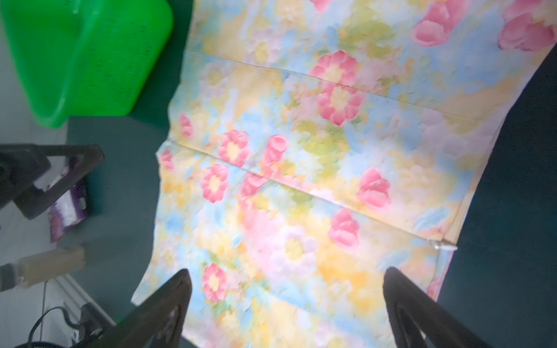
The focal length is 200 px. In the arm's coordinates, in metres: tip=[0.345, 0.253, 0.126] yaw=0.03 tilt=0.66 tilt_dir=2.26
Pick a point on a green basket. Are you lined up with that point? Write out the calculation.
Green basket: at (86, 47)
Going straight down, the gripper lands at: (330, 229)
Gap right in the image ≈ -0.272 m
Gap up in the image ≈ 0.196 m
Image right, in the arm's axes = (cos(yaw), sin(yaw)) = (cos(0.03), sin(0.03)) = (1.000, 0.030)
Image up, in the arm's axes = (-sin(yaw), cos(yaw)) = (-0.030, 1.000)
Move = gap right · image right + gap up · image up = -0.272 · (1.000, 0.030) + 0.196 · (-0.030, 1.000) = (-0.278, 0.188) m
Target = tip + move = (0.345, 0.253) + (-0.278, 0.188) = (0.067, 0.441) m
Distance to move = √((-0.278)² + 0.188²) = 0.336 m
Lined up (within 0.02 m)? 0.336 ≥ 0.02, so no
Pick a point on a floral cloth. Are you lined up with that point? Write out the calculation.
Floral cloth: at (339, 106)
Going straight down, the gripper lands at: (330, 229)
Gap right in the image ≈ 0.010 m
Gap up in the image ≈ 0.119 m
Image right, in the arm's axes = (cos(yaw), sin(yaw)) = (cos(0.03), sin(0.03)) = (1.000, 0.030)
Image up, in the arm's axes = (-sin(yaw), cos(yaw)) = (-0.030, 1.000)
Move = gap right · image right + gap up · image up = 0.010 · (1.000, 0.030) + 0.119 · (-0.030, 1.000) = (0.006, 0.119) m
Target = tip + move = (0.345, 0.253) + (0.006, 0.119) = (0.351, 0.372) m
Distance to move = √(0.006² + 0.119²) = 0.119 m
Lined up (within 0.02 m)? 0.119 ≥ 0.02, so no
